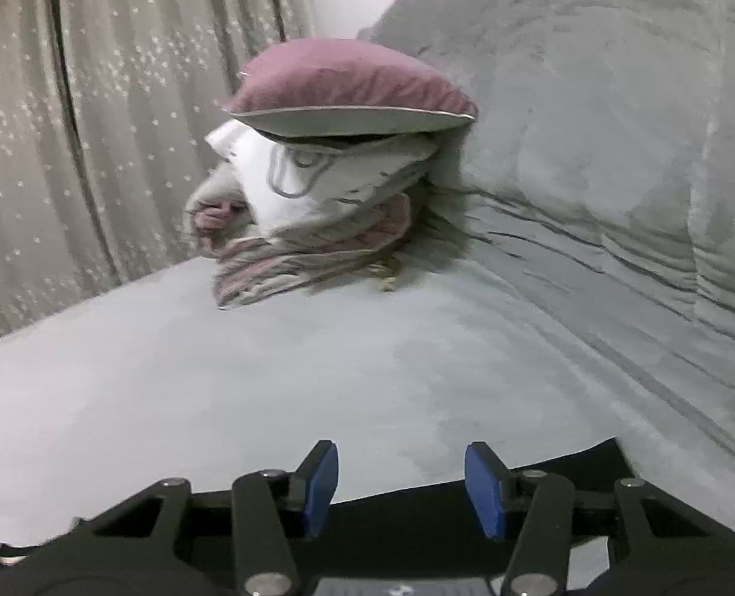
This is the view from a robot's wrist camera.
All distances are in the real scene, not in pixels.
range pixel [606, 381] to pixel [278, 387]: 41 cm
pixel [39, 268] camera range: 221 cm
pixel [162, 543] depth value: 6 cm
